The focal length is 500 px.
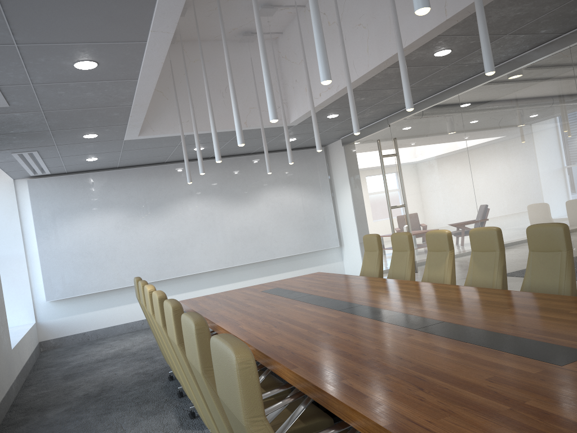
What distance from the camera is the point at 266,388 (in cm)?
419

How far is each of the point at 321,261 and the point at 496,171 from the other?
5.71 metres

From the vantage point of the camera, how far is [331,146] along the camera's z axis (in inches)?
482

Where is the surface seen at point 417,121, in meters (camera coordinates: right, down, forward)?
(2.32, -1.70, 8.95)

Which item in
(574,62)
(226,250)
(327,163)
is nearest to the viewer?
(574,62)

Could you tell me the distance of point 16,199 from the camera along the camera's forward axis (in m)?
10.0

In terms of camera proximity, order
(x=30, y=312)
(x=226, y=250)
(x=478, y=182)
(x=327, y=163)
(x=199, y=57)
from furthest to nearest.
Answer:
(x=327, y=163) > (x=226, y=250) > (x=30, y=312) > (x=199, y=57) > (x=478, y=182)

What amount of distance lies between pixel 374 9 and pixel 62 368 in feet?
23.7

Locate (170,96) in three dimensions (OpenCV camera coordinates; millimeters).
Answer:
(-1910, -1937, 8086)

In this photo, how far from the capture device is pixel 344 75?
6826 mm

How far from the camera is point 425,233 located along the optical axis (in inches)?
364

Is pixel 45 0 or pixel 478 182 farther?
pixel 478 182

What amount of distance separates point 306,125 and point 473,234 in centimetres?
458

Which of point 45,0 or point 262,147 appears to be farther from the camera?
point 262,147

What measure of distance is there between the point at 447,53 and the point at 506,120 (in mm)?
1759

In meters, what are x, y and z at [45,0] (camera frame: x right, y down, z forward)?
(-1.60, -1.43, 3.30)

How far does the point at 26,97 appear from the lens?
5.17m

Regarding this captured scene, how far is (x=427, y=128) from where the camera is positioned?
8.72 meters

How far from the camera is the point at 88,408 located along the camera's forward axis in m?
5.89

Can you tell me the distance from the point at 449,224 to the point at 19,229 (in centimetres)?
827

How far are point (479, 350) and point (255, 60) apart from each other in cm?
694

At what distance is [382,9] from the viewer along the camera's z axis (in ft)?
19.0
